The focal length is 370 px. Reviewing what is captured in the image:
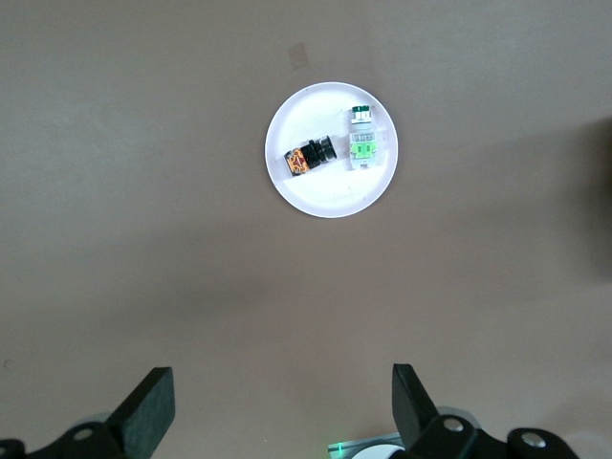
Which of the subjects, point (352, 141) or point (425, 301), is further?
point (425, 301)

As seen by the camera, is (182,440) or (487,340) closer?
(487,340)

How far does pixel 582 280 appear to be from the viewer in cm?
57.7

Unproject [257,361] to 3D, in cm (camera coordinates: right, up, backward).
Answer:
(-8.5, -21.3, -61.5)

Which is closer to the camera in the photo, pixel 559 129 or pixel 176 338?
pixel 559 129

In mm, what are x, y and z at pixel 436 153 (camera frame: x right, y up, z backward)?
(183, 115, -531)

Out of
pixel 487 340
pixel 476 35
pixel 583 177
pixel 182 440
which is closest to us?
pixel 476 35

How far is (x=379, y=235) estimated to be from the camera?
0.561 metres

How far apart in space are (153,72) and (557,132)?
57.2 cm

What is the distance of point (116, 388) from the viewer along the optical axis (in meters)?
0.629

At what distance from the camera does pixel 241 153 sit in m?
0.532

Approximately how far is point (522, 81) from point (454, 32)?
0.382 feet

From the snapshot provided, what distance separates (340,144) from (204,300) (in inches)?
12.64

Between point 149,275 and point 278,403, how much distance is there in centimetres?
30.5

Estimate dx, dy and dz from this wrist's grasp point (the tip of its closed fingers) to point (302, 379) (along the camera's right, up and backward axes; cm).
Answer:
(0.0, -18.3, -45.9)

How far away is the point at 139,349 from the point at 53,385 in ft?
0.562

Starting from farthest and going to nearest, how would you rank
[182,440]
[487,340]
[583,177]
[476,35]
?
[182,440], [487,340], [583,177], [476,35]

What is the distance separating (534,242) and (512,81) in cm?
23.8

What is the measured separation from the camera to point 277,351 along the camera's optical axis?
2.003 feet

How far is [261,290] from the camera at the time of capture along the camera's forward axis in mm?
584

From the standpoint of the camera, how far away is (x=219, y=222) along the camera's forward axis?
557mm

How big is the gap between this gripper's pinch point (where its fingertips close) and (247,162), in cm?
41.4

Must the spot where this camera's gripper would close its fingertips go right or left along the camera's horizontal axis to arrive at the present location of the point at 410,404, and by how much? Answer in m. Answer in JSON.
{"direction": "right", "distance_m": 0.043}

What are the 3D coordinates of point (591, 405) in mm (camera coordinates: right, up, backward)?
(487, -297, -634)

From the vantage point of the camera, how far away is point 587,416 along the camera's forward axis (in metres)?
0.639

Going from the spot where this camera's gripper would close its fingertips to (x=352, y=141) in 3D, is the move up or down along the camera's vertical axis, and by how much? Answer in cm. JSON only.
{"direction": "up", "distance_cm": 18.7}

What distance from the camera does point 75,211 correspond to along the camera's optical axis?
554mm
